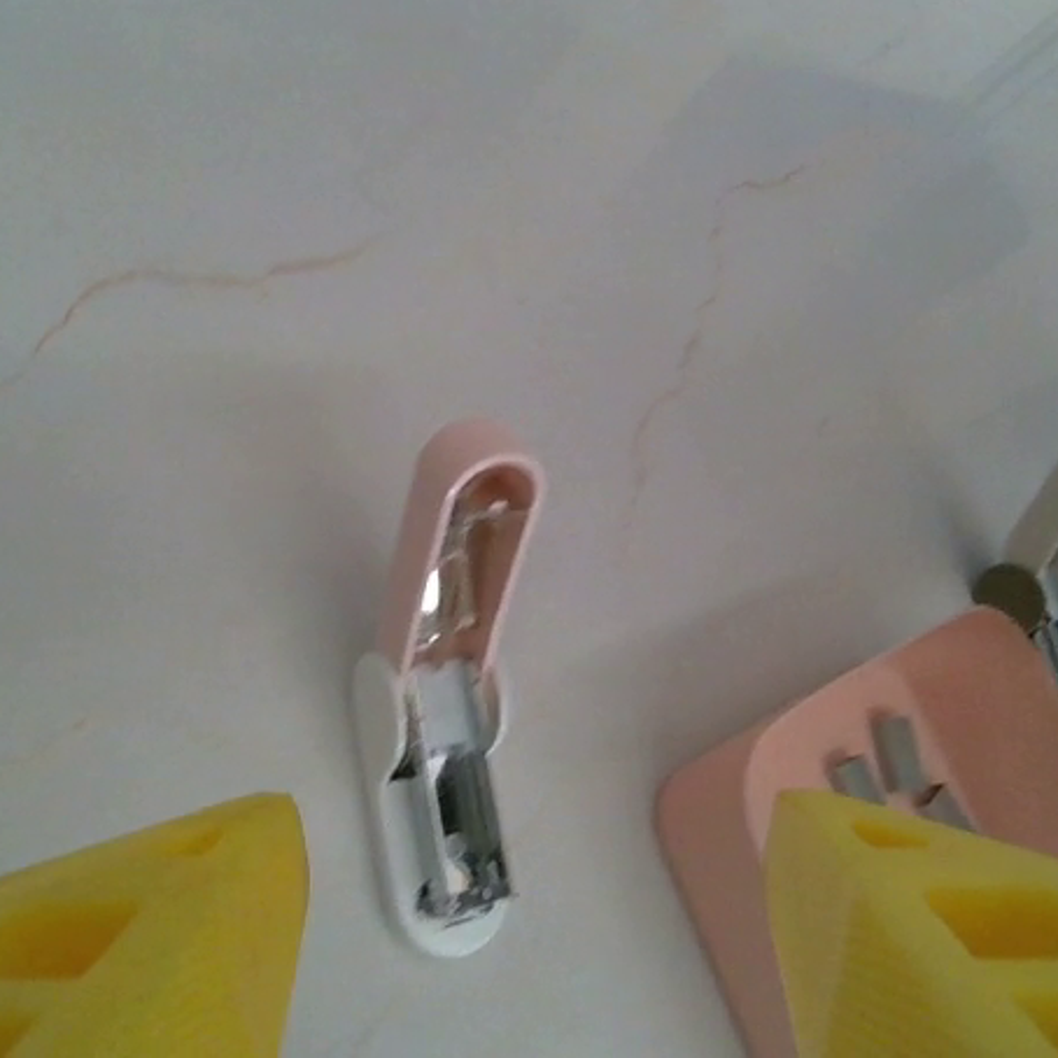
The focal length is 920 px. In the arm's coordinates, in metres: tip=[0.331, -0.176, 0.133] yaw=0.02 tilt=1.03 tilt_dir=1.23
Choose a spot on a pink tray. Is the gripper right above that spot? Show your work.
Pink tray: pixel (977, 695)
Spot straight below the gripper: (248, 905)
Gap right in the image ≈ 0.211 m
Gap up in the image ≈ 0.064 m
Image right, in the arm's axes = (cos(yaw), sin(yaw)) = (cos(0.02), sin(0.02)) = (1.000, 0.020)
Image up, in the arm's axes = (-sin(yaw), cos(yaw)) = (-0.020, 1.000)
Move = gap right × image right + gap up × image up = 0.211 × (1.000, 0.020) + 0.064 × (-0.020, 1.000) = (0.210, 0.068) m
Target = tip + move = (0.331, -0.176) + (0.210, 0.068) = (0.541, -0.108) m
Length of the move = √(0.210² + 0.068²) = 0.221 m
Lined up (within 0.02 m)? 0.221 ≥ 0.02, so no
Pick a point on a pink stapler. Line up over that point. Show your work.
Pink stapler: pixel (429, 686)
Spot straight below the gripper: (248, 905)
Gap right in the image ≈ 0.029 m
Gap up in the image ≈ 0.044 m
Image right, in the arm's axes = (cos(yaw), sin(yaw)) = (cos(0.02), sin(0.02)) = (1.000, 0.020)
Image up, in the arm's axes = (-sin(yaw), cos(yaw)) = (-0.020, 1.000)
Move = gap right × image right + gap up × image up = 0.029 × (1.000, 0.020) + 0.044 × (-0.020, 1.000) = (0.028, 0.045) m
Target = tip + move = (0.331, -0.176) + (0.028, 0.045) = (0.359, -0.131) m
Length of the move = √(0.028² + 0.045²) = 0.053 m
Lined up to begin with (within 0.02 m)? 0.053 ≥ 0.02, so no
